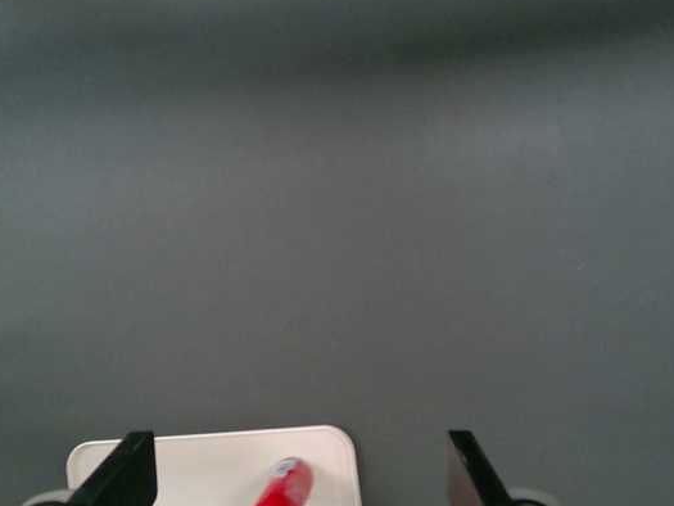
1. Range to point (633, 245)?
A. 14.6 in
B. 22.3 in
B
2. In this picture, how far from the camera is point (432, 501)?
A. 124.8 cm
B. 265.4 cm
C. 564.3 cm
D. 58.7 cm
D
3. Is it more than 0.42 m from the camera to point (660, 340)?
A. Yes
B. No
A
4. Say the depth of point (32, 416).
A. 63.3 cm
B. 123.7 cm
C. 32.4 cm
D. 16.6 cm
A
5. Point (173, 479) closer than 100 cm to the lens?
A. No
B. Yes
B
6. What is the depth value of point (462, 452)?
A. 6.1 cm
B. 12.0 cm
B
